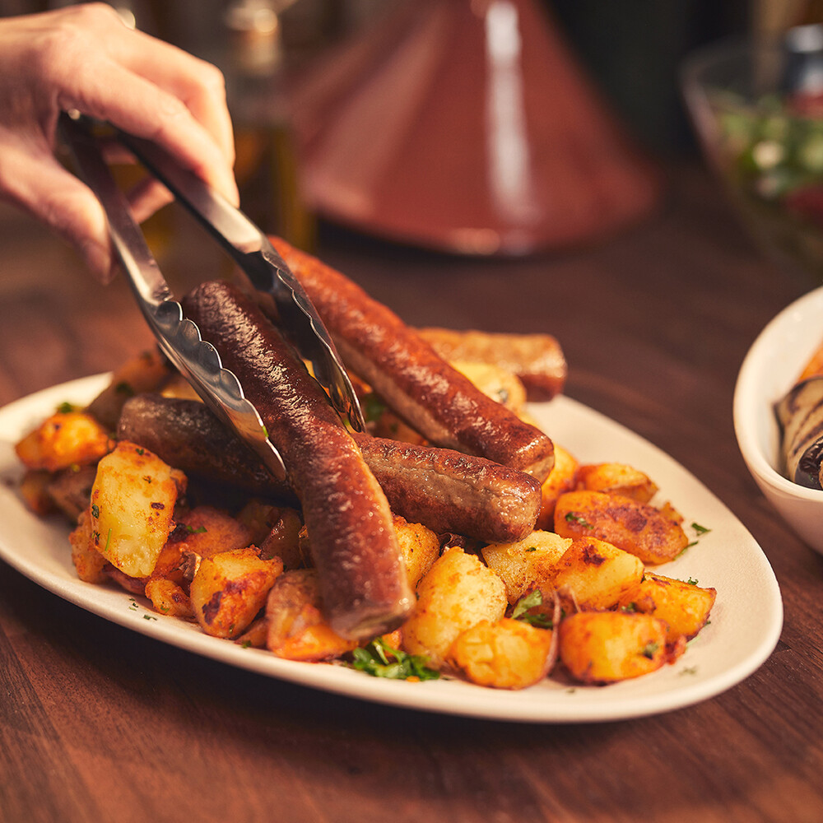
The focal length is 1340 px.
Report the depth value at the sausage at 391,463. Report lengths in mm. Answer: ~446 millimeters
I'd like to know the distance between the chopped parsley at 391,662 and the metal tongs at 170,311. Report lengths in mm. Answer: ~145 millimeters
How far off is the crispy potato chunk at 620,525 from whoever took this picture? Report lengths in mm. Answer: ~463 millimeters
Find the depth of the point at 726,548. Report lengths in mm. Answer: ~459 millimeters
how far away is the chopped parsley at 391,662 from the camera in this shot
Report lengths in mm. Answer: ~414 millimeters
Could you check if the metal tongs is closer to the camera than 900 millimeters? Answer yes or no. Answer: Yes
